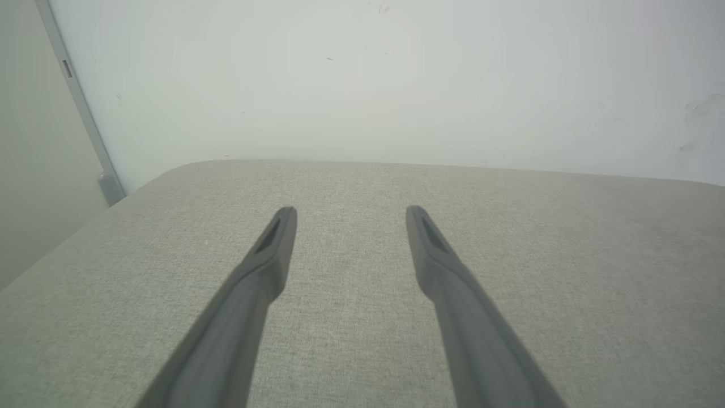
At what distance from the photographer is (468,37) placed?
1.791ft

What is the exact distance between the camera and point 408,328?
8.59 inches

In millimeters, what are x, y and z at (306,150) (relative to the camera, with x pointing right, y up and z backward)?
(-136, 110, -685)

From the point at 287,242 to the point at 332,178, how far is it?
35.0 centimetres

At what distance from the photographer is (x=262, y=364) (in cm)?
19.2

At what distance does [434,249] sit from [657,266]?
0.35 meters

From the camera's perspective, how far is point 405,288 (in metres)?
0.25

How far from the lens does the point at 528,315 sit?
0.23m

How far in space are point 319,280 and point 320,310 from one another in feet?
0.10

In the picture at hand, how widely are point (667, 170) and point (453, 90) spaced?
59.1cm

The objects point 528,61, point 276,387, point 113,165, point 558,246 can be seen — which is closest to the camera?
point 276,387

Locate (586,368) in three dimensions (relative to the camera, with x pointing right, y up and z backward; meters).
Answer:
(0.165, -0.128, -0.193)

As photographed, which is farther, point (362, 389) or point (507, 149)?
point (507, 149)

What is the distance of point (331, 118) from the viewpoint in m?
0.64

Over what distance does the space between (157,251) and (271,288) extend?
283 millimetres

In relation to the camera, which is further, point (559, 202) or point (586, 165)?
point (586, 165)

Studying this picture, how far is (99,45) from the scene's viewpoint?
59.6cm

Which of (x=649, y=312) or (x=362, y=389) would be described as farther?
(x=649, y=312)

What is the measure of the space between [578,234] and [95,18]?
976 millimetres

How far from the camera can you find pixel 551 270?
266 mm

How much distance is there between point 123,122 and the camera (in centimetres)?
69.0

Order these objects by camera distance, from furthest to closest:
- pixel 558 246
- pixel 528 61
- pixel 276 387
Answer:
pixel 528 61
pixel 558 246
pixel 276 387

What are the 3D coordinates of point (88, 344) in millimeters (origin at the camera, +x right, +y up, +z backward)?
(-211, -116, -200)
